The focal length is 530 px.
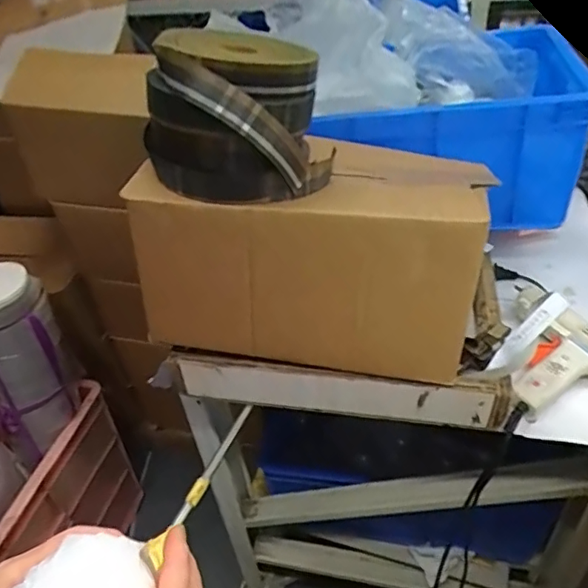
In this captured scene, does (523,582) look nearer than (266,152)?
No

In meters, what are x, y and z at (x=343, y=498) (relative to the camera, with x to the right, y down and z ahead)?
(0.085, 0.352, 0.919)

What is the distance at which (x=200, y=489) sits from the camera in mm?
584

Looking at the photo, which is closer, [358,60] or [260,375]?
[260,375]

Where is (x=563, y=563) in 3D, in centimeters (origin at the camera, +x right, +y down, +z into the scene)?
(44.3, 44.3, 87.3)

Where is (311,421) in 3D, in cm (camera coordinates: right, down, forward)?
(3.6, 26.1, 108.7)

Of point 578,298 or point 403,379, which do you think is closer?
point 403,379

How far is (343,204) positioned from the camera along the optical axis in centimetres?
55.6

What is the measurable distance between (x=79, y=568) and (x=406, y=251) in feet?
1.238

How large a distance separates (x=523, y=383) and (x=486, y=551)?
53.9 cm

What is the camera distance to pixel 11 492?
3.407 ft

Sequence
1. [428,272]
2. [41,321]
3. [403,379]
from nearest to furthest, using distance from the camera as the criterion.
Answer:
[428,272], [403,379], [41,321]

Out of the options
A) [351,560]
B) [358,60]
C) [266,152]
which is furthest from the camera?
[351,560]

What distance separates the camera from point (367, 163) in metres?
0.639

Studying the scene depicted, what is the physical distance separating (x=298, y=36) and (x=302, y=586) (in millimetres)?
1143

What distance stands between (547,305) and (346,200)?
0.244 metres

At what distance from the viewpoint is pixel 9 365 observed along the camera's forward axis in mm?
969

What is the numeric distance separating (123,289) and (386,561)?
0.786 meters

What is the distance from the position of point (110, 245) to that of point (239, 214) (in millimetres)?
727

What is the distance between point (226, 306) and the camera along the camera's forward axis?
0.665 m

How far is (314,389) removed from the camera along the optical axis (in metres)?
0.622

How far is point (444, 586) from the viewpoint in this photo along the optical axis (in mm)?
987

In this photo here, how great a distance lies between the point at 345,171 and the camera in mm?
620
